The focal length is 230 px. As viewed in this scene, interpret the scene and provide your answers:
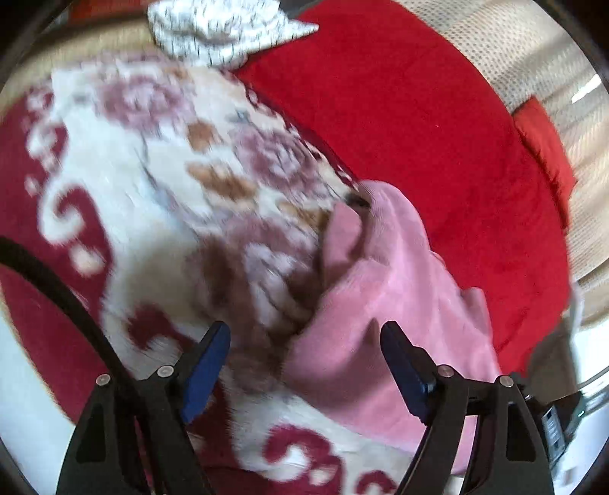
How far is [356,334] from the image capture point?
0.124 meters

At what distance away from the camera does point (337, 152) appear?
0.403m

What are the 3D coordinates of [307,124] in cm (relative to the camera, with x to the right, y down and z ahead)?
(0.8, -26.2, 39.1)

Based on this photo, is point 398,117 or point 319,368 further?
point 398,117

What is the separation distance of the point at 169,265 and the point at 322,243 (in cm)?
13.4

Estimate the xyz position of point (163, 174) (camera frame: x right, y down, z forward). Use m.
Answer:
(-0.104, -0.065, 0.142)

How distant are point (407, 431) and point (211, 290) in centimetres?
15.4

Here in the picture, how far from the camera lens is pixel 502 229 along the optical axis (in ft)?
1.438

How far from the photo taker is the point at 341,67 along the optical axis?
373 mm

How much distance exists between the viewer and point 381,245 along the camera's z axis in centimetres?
16.4

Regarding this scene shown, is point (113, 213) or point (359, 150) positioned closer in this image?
point (113, 213)

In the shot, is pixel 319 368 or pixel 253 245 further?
pixel 253 245

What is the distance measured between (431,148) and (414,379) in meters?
0.501

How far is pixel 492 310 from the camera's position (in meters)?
0.469

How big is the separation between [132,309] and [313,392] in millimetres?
110

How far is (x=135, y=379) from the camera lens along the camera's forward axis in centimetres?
8.5

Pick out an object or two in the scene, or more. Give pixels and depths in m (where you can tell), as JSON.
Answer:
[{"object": "red blanket", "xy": [400, 126], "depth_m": 0.398}, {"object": "folded white patterned cloth", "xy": [225, 30]}, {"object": "floral cream-and-maroon blanket", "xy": [152, 182], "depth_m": 0.134}, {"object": "pink ribbed garment", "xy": [392, 304], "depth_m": 0.146}, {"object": "red pillow", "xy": [544, 149]}]

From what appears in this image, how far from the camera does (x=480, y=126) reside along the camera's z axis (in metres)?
0.385
